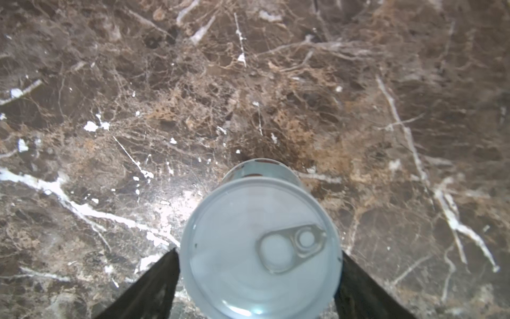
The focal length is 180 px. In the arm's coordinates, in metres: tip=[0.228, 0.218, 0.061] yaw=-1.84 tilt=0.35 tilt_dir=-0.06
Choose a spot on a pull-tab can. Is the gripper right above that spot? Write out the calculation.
Pull-tab can: at (234, 270)
Going straight down, the gripper lands at: (252, 259)
Offset right in the image ≈ -0.006 m
Offset up in the image ≈ 0.010 m (measured in the arm's xy plane; from this camera angle, the point appears below the landing spot)
Image right, in the arm's axes = (cos(yaw), sin(yaw)) = (cos(-1.84), sin(-1.84)) = (-0.266, -0.964)
Image up, in the arm's axes = (-sin(yaw), cos(yaw)) = (0.964, -0.266)
Move = offset right × image right + offset up × image up = -0.006 × (-0.266, -0.964) + 0.010 × (0.964, -0.266) = (0.011, 0.003) m
Target = tip + move = (0.228, 0.218) + (0.011, 0.003) = (0.239, 0.221) m
Distance to move = √(0.011² + 0.003²) = 0.011 m
Lined up (within 0.02 m)? 0.011 < 0.02, so yes
